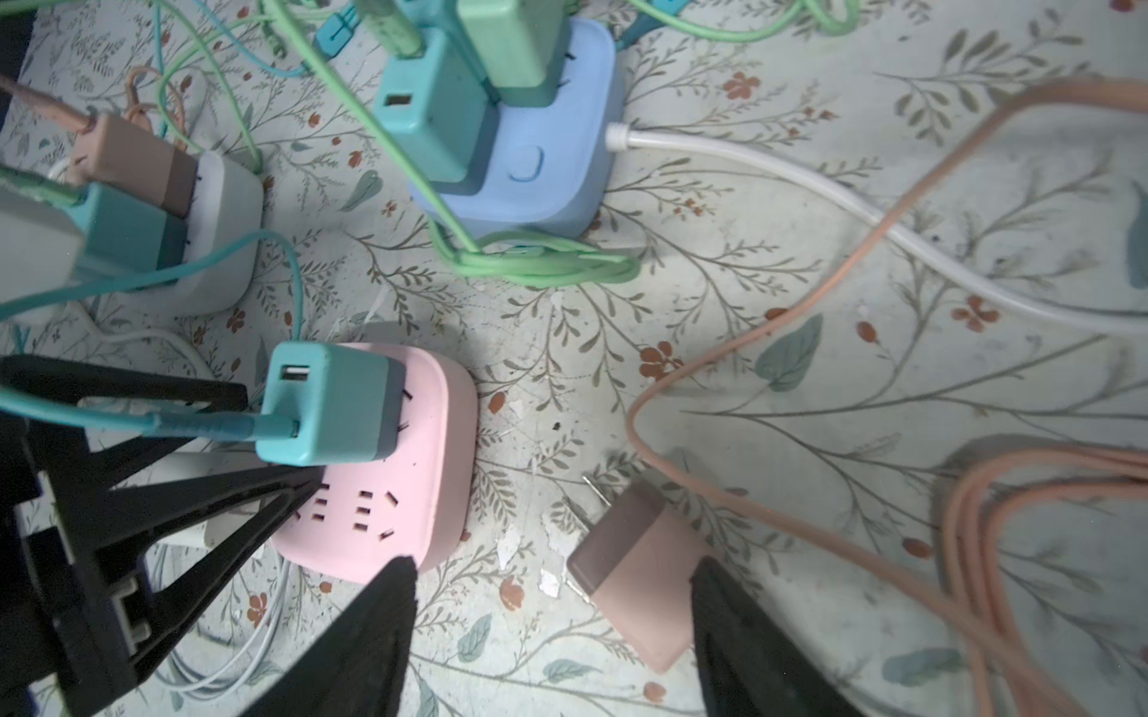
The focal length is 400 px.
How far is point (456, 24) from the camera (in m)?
0.152
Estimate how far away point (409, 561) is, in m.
0.093
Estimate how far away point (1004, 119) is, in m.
0.150
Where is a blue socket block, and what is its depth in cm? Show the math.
Location: (547, 175)
Opposite edges: (503, 230), (615, 52)
Apparent size = √((615 − 503)² + (230 − 52)²) = 210 px
True size ≈ 8.8 cm
Depth = focal length × true size ÷ apparent size = 400 × 8.8 ÷ 210 = 16.8 cm
